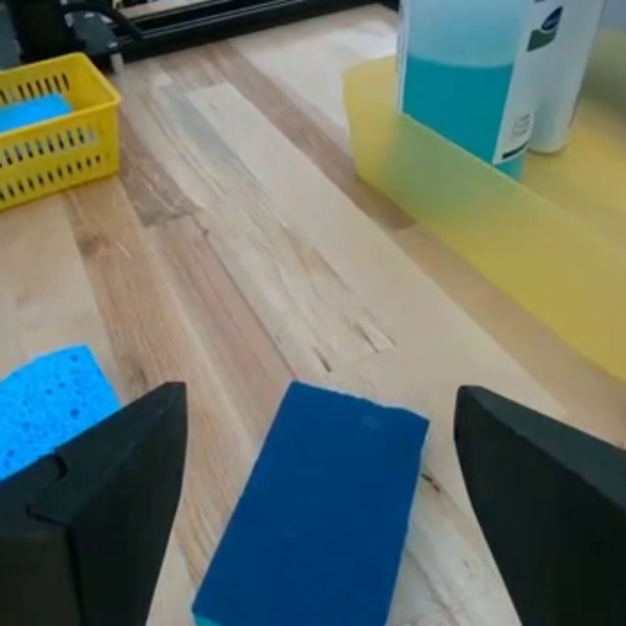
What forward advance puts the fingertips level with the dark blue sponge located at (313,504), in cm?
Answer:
~8.4 centimeters
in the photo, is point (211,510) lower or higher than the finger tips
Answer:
lower
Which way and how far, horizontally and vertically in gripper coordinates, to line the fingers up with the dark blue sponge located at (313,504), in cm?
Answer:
right 0.6 centimeters / down 9.0 centimeters
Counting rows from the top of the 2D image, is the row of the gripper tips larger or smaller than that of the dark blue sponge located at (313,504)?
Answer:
smaller
